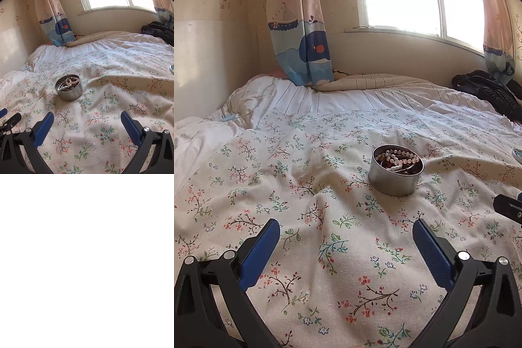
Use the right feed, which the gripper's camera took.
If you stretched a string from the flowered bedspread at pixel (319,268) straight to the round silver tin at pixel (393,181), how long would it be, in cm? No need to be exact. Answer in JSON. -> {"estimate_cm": 17}
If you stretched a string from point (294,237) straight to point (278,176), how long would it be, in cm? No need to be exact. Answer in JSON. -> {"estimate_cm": 16}
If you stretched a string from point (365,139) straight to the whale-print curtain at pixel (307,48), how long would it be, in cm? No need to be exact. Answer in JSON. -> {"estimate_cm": 79}
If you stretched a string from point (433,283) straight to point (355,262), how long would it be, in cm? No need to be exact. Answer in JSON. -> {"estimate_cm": 10}
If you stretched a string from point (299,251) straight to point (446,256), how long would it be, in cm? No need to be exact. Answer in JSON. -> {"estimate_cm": 18}
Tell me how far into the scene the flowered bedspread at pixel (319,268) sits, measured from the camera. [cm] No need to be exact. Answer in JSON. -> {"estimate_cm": 16}
